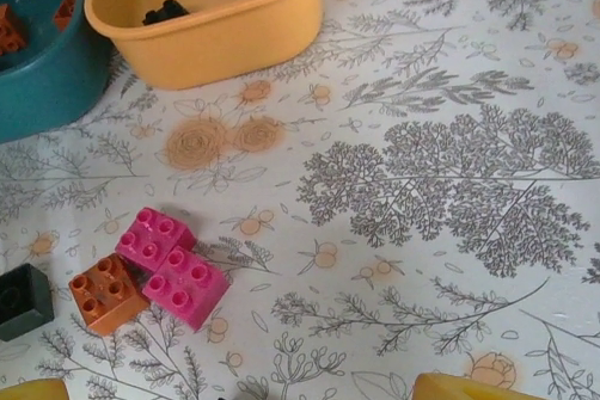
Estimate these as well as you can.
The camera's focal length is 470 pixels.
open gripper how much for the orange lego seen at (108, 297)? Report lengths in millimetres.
32 mm
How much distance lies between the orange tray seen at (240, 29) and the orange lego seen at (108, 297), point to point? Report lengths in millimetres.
About 179 mm, straight-line.
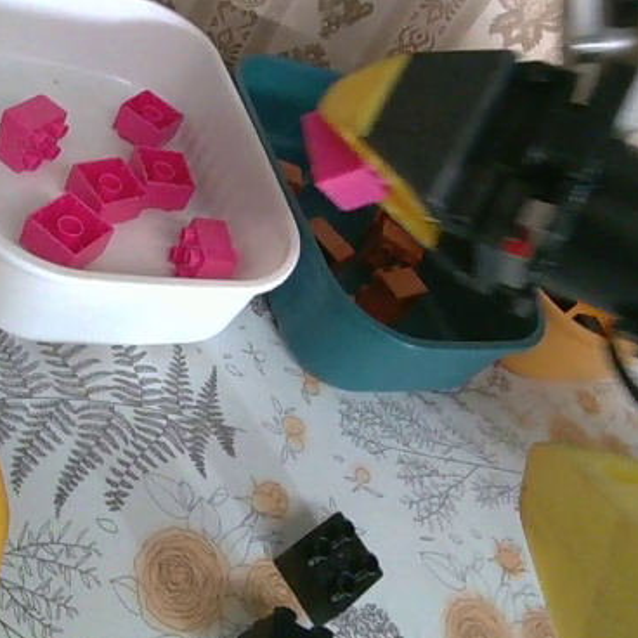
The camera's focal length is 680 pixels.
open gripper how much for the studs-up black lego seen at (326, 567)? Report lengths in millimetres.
35 mm
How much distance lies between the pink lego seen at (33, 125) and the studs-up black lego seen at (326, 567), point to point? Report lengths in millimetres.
About 257 mm, straight-line.
